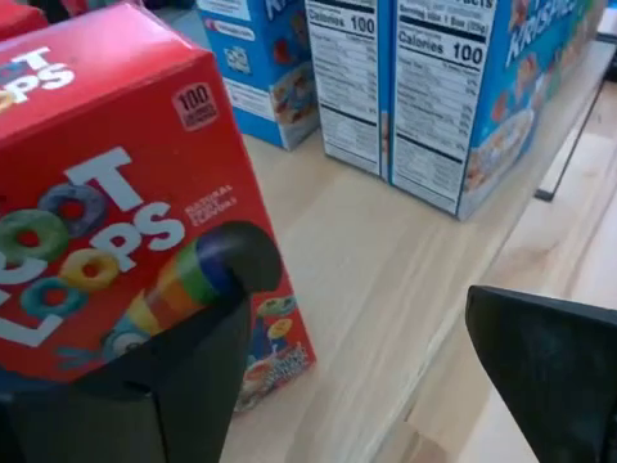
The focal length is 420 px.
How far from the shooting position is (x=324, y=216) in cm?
20.9

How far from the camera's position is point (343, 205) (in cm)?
21.2

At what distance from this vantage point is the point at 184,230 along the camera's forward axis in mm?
87

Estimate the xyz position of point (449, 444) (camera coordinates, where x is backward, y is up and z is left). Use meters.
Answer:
(-0.265, -0.138, -0.091)

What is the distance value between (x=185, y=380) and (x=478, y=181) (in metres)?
0.155

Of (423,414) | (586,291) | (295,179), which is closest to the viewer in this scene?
(295,179)

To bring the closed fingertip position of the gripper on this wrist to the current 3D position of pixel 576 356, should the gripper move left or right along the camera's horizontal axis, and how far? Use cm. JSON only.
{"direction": "right", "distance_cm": 3.0}

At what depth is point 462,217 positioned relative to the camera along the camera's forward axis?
193 millimetres

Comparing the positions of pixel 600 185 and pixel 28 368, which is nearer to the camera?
pixel 28 368

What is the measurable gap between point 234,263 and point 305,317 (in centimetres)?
8.0

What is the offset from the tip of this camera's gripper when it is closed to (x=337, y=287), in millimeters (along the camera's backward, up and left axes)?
(-72, -4, 0)

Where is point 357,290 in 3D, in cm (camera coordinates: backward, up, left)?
(-17.8, -2.5, -2.1)

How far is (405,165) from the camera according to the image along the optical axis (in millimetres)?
196

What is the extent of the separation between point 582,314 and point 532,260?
30.8 centimetres

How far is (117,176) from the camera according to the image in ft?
0.236

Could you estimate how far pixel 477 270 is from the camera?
176mm

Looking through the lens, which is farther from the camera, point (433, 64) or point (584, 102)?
point (584, 102)

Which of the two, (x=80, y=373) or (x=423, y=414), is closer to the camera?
(x=80, y=373)

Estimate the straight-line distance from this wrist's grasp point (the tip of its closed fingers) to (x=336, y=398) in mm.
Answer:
58

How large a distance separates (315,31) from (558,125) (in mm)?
151

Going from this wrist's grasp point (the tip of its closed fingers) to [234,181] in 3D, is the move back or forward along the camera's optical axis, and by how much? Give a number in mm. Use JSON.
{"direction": "back", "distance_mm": 22}

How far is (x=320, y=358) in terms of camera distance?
16.1 cm

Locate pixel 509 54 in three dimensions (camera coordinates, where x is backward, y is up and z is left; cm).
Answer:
(-13.9, 6.0, -6.8)

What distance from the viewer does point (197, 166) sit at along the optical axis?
0.080m

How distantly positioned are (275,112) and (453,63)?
10.5 cm

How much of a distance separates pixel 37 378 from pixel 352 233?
14.0cm

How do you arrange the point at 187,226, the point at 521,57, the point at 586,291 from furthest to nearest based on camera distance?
the point at 586,291 > the point at 521,57 > the point at 187,226
